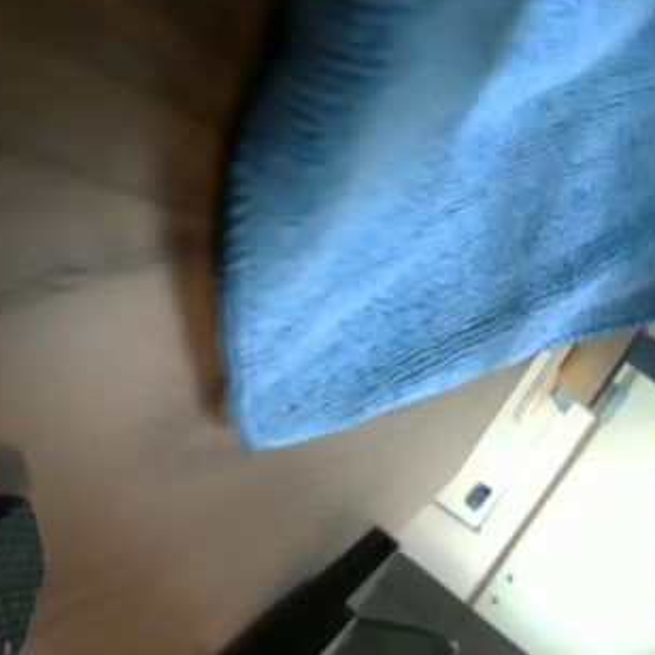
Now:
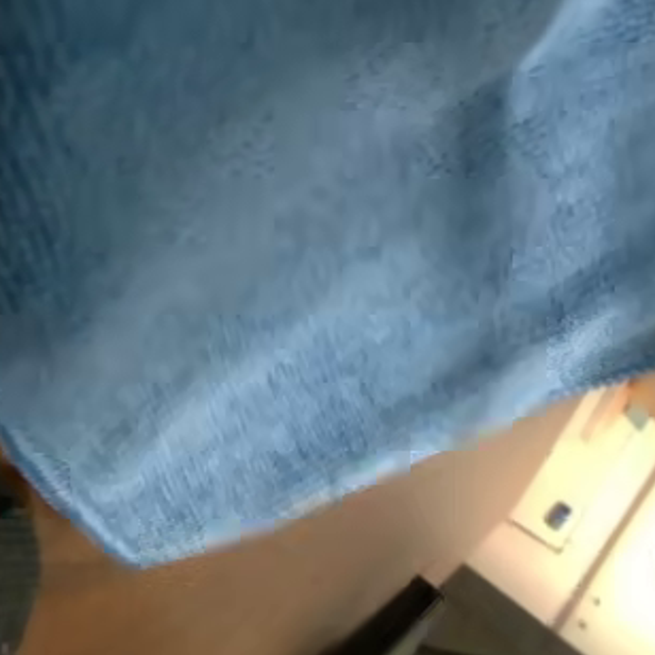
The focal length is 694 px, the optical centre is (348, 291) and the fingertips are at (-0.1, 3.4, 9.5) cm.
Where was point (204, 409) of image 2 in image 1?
[327, 324]
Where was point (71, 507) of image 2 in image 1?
[238, 390]
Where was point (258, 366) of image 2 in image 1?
[364, 295]
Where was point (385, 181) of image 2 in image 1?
[469, 160]
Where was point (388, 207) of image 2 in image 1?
[467, 180]
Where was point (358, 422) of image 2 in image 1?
[418, 348]
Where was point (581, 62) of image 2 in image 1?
[605, 81]
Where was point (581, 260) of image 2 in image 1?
[589, 234]
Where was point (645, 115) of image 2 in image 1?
[645, 124]
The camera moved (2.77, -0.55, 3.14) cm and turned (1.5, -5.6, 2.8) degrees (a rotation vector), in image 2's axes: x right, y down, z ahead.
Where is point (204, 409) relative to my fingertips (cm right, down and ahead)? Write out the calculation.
Same point in image 1: (327, 324)
Lens distortion: small
Without the rotation = (327, 324) rotated by (-1.5, 5.6, -2.8) degrees = (397, 342)
Disparity in x = 397 - 204 = 193 px
Pixels from centre = 397 - 348 = 49 px
Depth = (focal length * move right - pixels from centre * move ahead) / disparity = (694 * 2.77 - 49 * 3.14) / 193 = (1922.38 - 153.86) / 193 = 1768.52 / 193 = 9.2 cm
Right of the camera = (x - centre x) * depth / focal length = (204 - 348) * 9.2 / 694 = -1.9 cm
Down from the camera = (y - centre y) * depth / focal length = (409 - 291) * 9.2 / 694 = 1.6 cm
From the fingertips = (right, down, depth) - fingertips = (-1.9, 1.6, 9.2) - (-0.1, 3.4, 9.5) = (-1.8, -1.8, -0.3) cm
Would the fingertips close on that exact spot? maybe
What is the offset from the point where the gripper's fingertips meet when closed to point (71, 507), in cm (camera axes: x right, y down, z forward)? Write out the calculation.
Same point in image 1: (238, 390)
Lens distortion: small
Without the rotation = (238, 390) rotated by (-1.5, 5.6, -2.8) degrees = (312, 411)
Disparity in x = 312 - 71 = 241 px
Pixels from centre = 312 - 348 = -36 px
Depth = (focal length * move right - pixels from centre * move ahead) / disparity = (694 * 2.77 - (-36) * 3.14) / 241 = (1922.38 - (-113.04)) / 241 = 2035.42 / 241 = 8.4 cm
Right of the camera = (x - centre x) * depth / focal length = (71 - 348) * 8.4 / 694 = -3.4 cm
Down from the camera = (y - centre y) * depth / focal length = (507 - 291) * 8.4 / 694 = 2.6 cm
From the fingertips = (right, down, depth) - fingertips = (-3.4, 2.6, 8.4) - (-0.1, 3.4, 9.5) = (-3.3, -0.8, -1.1) cm
Would the fingertips close on that exact spot? maybe
